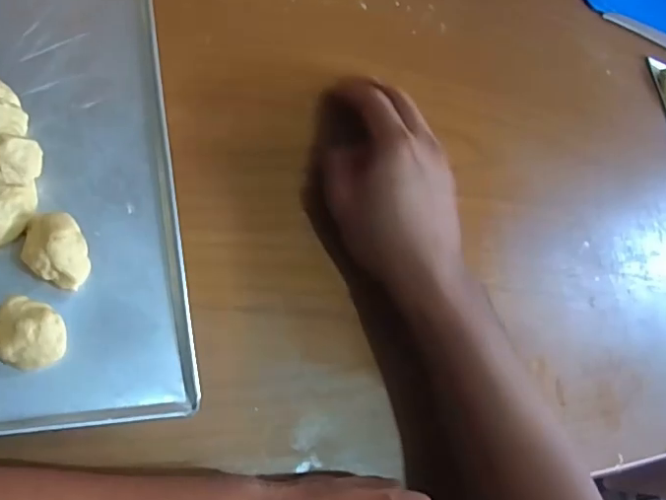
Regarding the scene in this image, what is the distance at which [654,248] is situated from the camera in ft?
1.932

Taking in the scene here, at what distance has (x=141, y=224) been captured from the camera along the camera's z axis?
1.081 feet

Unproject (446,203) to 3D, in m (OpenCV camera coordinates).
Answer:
(0.071, -0.031, 0.381)

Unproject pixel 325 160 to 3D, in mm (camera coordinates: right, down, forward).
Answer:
(-4, -60, 410)

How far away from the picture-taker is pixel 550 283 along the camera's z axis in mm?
496

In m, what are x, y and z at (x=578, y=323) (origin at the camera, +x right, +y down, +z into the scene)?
(0.215, 0.054, 0.497)

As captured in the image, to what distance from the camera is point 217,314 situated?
36.2 cm

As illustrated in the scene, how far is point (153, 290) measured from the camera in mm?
320

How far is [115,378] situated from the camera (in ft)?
0.974

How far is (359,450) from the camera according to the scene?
0.375m

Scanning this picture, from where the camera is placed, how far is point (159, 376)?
30.6 centimetres

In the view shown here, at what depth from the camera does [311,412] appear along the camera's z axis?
14.57 inches
